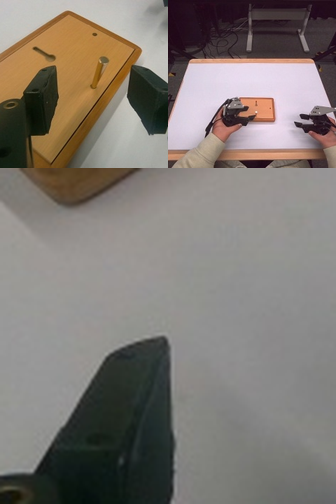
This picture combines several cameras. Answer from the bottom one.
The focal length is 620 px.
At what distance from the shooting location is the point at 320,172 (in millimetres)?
177

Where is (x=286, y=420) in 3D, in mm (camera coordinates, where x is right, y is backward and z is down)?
(28, -140, 19)

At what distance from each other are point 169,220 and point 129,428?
110 mm

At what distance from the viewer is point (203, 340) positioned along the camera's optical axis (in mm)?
155

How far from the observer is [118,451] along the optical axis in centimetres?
7.1

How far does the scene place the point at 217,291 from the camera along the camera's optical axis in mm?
161

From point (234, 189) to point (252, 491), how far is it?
0.290 feet

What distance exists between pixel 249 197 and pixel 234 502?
0.09m

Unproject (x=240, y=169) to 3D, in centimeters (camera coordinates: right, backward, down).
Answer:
(2.2, -18.2, -4.9)

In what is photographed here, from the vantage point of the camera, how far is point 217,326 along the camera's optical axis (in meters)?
0.16

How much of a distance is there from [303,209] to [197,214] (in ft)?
0.10

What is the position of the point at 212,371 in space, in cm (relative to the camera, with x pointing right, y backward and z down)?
(1.1, -15.0, 0.9)

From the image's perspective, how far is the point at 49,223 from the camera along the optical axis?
0.18m

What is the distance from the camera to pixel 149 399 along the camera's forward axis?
8.4cm

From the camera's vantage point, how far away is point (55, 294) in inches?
6.63

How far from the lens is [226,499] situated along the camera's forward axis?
13.3 centimetres
